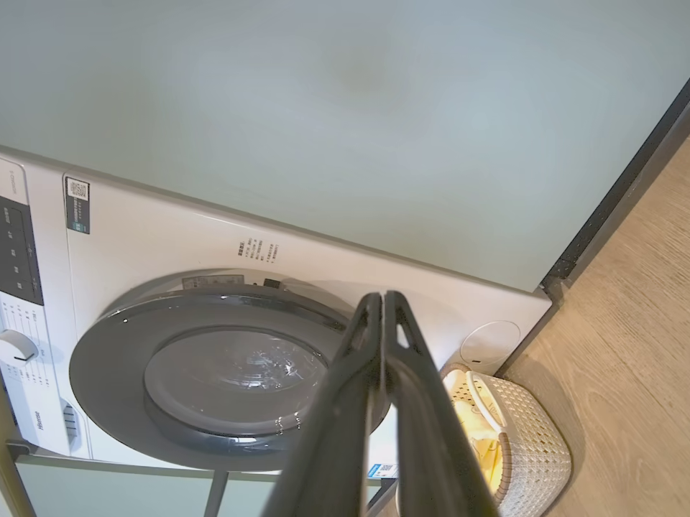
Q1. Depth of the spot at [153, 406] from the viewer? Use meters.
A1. 0.612

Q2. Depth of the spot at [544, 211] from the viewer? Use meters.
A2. 0.448

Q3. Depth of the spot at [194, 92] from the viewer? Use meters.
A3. 0.350

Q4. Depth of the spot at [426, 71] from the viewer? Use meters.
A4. 0.350

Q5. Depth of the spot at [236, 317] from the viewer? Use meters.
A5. 0.466

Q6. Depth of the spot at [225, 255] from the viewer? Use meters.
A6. 0.446

